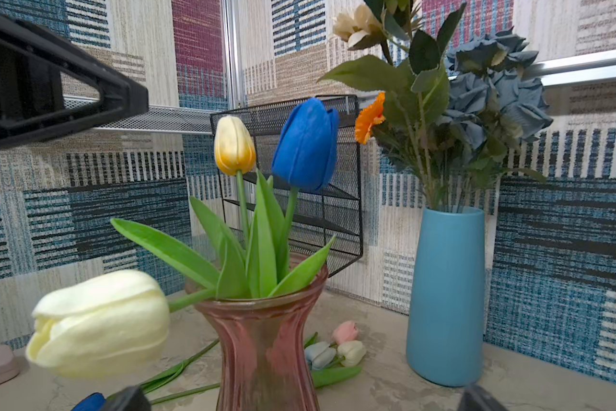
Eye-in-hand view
If depth is the z coordinate along the optical axis, pointing away from the lens, is the depth of the blue vase lower than that of the yellow tulip near <236, 152>?
[1] yes [2] no
2
In a swap of the pink tulip near <344, 334> and the yellow tulip near <236, 152>, is the yellow tulip near <236, 152>'s trip across the image toward the right or left?
[1] right [2] left
1
If the two objects were actually the same size, which would look bigger in the image, the yellow tulip near <236, 152> or the blue vase?
[1] the yellow tulip [2] the blue vase
1
If the yellow tulip near <236, 152> slid into the blue vase, which way would the blue vase get knocked from the camera's view, right or left?
[1] left [2] right
2
Would pushing the blue vase toward the gripper mean moving it rightward in the camera's view?
[1] yes [2] no
2
